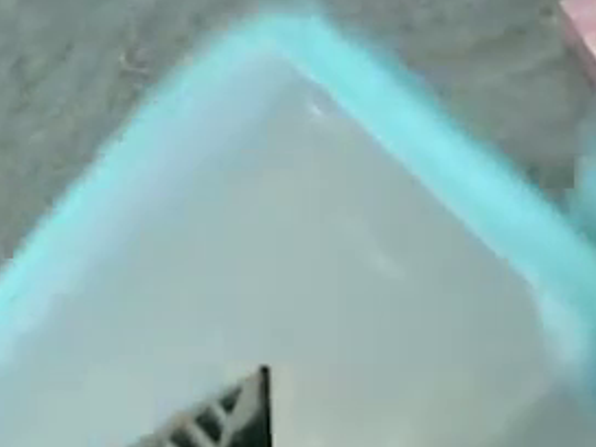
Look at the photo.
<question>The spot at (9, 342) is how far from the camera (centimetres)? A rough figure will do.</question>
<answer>27 cm</answer>
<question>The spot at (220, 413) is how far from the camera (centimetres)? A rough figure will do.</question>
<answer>11 cm</answer>
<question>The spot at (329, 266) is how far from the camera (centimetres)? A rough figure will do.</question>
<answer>25 cm</answer>
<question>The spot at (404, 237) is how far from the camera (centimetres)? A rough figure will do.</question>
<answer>25 cm</answer>
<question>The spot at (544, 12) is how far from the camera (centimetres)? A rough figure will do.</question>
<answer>28 cm</answer>
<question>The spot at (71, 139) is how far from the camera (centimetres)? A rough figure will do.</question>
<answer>32 cm</answer>
